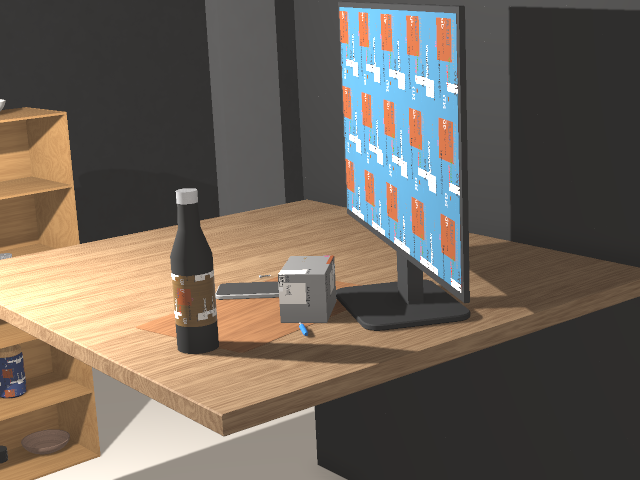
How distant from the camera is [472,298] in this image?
1.779 meters

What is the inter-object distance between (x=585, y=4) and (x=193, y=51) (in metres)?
3.058

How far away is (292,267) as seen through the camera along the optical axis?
5.625 ft

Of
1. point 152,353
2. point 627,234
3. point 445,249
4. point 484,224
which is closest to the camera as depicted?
point 445,249

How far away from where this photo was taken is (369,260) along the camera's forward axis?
6.720 ft

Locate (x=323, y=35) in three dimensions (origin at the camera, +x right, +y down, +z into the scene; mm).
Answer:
(8, -458, 2483)

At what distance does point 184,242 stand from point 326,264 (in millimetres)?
269

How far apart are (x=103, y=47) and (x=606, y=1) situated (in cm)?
296.3

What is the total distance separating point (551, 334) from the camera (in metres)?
2.102

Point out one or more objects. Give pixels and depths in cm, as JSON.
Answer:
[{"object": "bottle", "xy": [193, 280], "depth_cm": 154.9}, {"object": "box", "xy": [307, 289], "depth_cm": 167.8}]

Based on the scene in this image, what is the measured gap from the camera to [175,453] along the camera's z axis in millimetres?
2919

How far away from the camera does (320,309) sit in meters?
1.682

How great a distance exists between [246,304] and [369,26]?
1.600ft

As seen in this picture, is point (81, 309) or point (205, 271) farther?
point (81, 309)

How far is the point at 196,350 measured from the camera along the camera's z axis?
157.3 cm

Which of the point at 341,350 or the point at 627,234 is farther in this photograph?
the point at 627,234

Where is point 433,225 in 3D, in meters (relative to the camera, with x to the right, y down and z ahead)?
(0.157, -0.020, 1.532)

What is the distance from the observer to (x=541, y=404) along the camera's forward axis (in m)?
2.155
